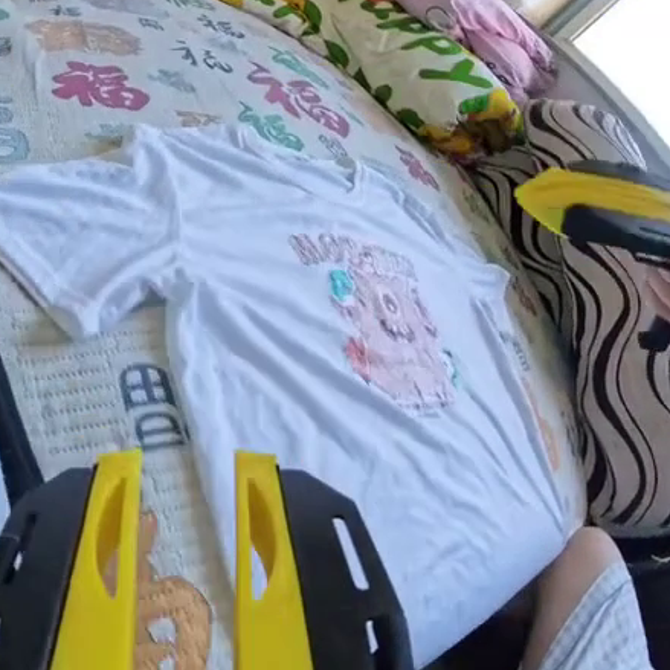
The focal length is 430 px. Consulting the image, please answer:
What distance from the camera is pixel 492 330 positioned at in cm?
64.5

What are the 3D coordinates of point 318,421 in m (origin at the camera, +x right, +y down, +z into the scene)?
(-0.012, 0.069, 0.342)

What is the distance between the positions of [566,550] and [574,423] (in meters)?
0.289

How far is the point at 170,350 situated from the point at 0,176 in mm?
213

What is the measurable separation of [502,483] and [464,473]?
8.2 cm

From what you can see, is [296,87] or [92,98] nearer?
[92,98]

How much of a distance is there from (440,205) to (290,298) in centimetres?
54.9

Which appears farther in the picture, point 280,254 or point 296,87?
point 296,87

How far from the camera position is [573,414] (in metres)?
0.797

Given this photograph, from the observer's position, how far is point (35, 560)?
0.060 metres

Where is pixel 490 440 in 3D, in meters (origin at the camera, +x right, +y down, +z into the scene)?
(0.193, 0.116, 0.508)

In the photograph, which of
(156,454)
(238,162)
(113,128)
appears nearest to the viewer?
(156,454)

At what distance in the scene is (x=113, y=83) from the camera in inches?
17.35

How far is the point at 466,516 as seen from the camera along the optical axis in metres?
0.412

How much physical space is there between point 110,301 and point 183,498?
0.488 ft

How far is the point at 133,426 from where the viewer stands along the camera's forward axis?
0.243m

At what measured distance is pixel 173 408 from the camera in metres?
0.267

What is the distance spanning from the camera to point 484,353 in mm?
604

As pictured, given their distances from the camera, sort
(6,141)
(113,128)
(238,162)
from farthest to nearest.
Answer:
1. (238,162)
2. (113,128)
3. (6,141)

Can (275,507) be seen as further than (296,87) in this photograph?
No

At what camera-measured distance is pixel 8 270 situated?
0.785 feet

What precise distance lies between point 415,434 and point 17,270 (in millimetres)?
371

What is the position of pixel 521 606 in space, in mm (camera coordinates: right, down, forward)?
(302, 363, 533)
